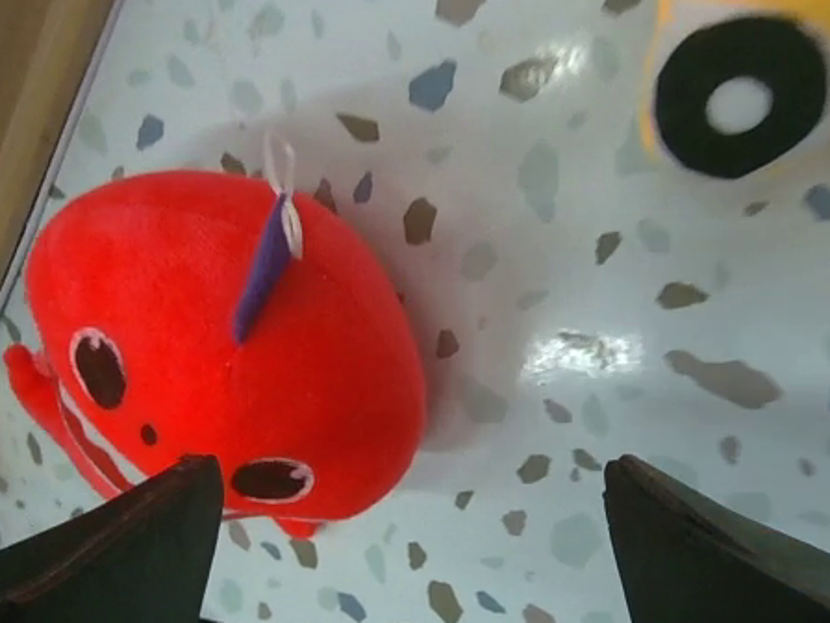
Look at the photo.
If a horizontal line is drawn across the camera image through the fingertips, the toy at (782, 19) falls above it.
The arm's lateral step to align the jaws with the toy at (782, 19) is 2.4 inches to the right.
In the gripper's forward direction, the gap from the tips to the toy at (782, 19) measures 1.5 inches.
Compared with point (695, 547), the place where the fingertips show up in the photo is higher.
